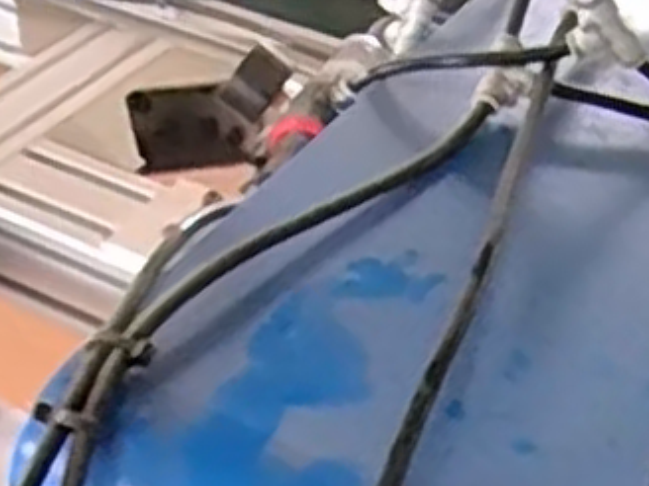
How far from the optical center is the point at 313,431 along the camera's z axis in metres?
0.454

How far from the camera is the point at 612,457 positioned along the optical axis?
1.473 ft

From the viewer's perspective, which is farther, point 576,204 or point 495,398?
point 576,204

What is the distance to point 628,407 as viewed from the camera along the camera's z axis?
18.41 inches

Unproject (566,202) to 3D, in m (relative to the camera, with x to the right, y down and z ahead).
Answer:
(0.106, -0.018, 0.570)

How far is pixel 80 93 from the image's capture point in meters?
0.905

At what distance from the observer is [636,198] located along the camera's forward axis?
1.878 ft

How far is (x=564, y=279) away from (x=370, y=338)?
0.090 m

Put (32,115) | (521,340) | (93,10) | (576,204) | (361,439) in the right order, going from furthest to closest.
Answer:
(93,10), (32,115), (576,204), (521,340), (361,439)

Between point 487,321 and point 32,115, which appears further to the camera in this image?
point 32,115

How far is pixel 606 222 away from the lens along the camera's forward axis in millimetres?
559

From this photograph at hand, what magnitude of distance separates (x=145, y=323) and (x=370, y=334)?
0.269 feet

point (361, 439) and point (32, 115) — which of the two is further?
point (32, 115)

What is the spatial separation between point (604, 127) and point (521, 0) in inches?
3.04

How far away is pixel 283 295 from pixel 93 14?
1.743 feet

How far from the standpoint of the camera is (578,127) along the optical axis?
0.611 metres

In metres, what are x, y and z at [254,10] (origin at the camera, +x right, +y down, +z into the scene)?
(-0.052, -0.173, 0.975)

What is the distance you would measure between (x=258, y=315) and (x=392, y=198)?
0.299 feet

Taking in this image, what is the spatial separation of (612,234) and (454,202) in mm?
69

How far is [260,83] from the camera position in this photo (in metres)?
0.640

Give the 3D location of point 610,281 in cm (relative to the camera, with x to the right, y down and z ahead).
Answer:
(11.5, 1.6, 52.6)

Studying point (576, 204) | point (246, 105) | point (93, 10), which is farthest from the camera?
point (93, 10)

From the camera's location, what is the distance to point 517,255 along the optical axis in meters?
0.539
